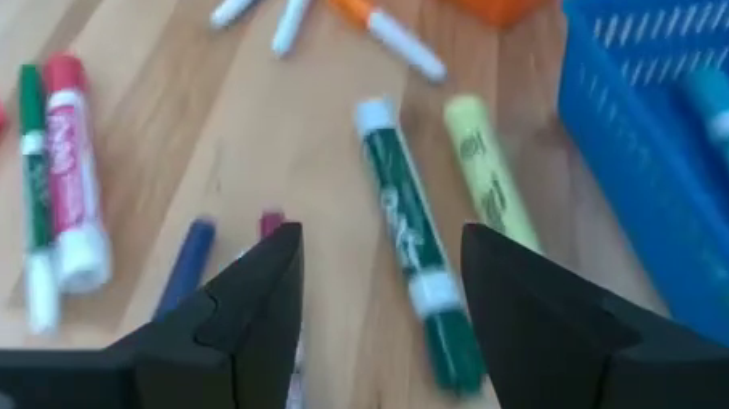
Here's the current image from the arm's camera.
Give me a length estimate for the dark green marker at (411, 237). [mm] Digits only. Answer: 119
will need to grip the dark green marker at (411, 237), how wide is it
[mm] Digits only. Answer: 16
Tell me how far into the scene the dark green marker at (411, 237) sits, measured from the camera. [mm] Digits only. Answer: 193
